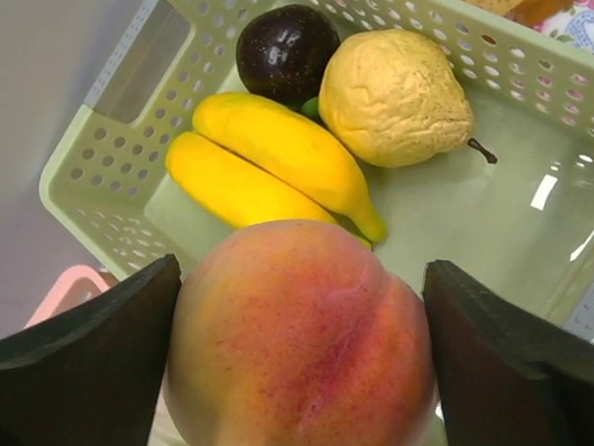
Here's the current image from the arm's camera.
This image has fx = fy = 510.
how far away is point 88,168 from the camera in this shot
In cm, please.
33.4 cm
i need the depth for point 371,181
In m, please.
0.312 m
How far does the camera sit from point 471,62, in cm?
26.6 cm
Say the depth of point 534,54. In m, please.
0.218 m
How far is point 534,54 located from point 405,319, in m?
0.158 m
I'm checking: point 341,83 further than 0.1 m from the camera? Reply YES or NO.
YES
